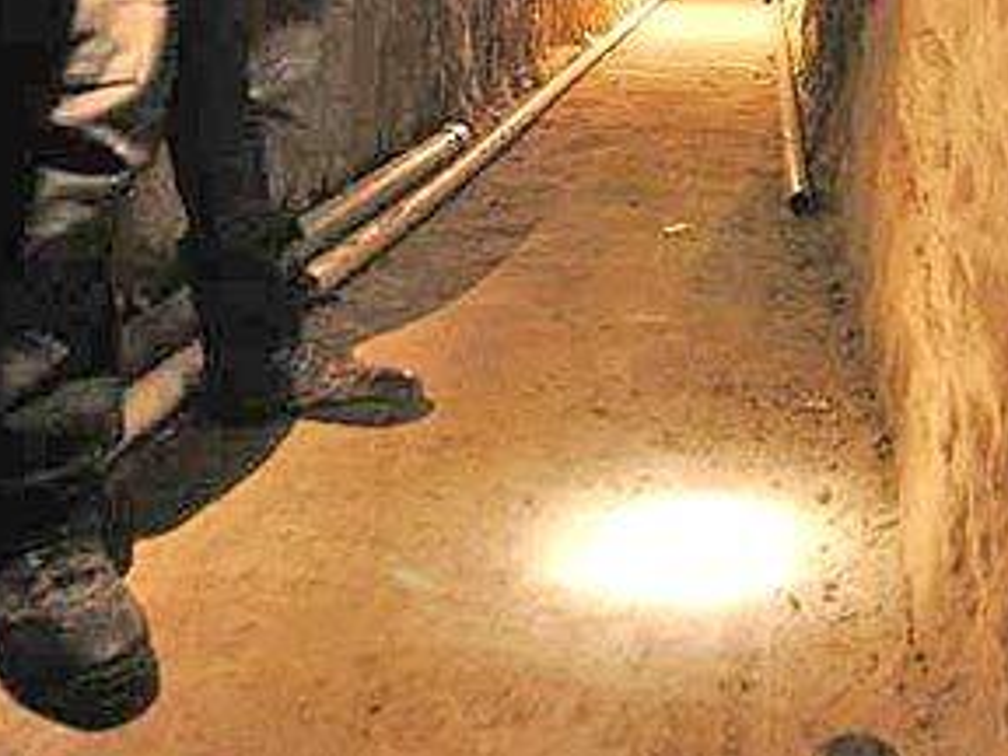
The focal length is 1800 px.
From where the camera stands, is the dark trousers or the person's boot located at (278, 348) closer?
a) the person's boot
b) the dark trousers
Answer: b)
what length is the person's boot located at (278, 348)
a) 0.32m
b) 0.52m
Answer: a)
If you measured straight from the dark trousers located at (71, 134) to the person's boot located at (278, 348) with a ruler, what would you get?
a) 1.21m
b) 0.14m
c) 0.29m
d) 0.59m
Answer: d)
